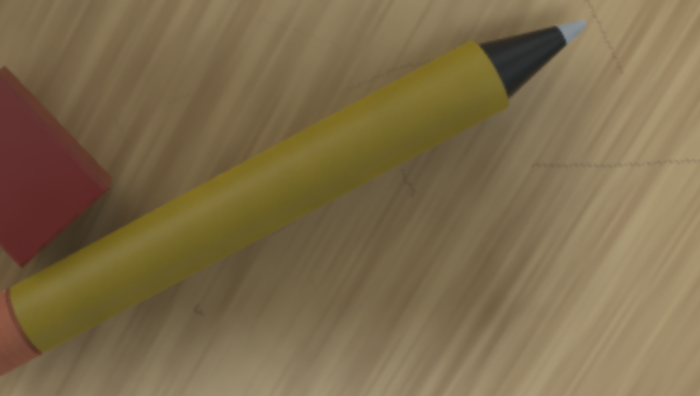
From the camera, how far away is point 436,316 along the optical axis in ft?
0.673

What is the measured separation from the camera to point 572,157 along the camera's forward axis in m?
0.202

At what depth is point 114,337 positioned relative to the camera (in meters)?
0.196

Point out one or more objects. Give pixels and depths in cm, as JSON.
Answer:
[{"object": "marker", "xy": [254, 199], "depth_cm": 18.1}, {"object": "block", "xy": [12, 166], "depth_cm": 17.5}]

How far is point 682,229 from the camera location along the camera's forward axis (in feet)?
0.686

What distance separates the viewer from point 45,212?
17.8cm
